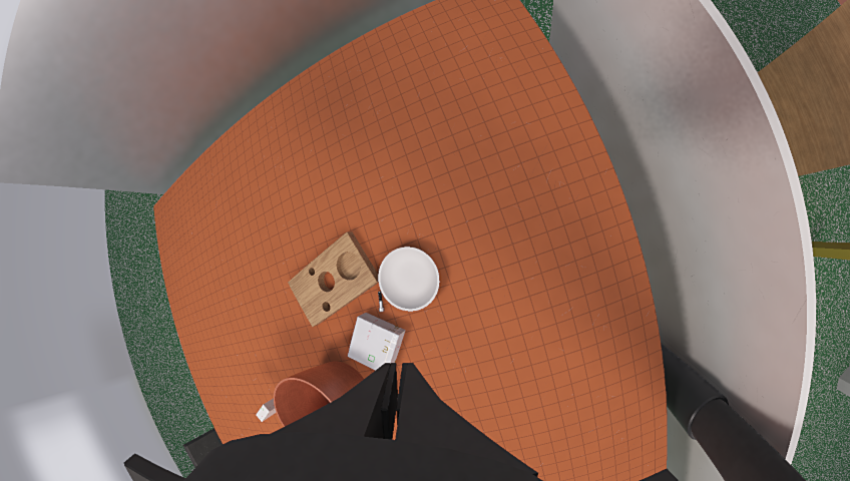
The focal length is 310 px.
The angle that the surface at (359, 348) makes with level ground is 0°.
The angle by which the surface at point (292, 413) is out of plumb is 5°.
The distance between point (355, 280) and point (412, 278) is 3.5 in.
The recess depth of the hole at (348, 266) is 0.5 in.
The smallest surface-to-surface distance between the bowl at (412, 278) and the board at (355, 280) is 0.2 in.
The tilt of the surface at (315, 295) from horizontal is 0°.
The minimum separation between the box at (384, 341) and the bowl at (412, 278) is 1.4 in.
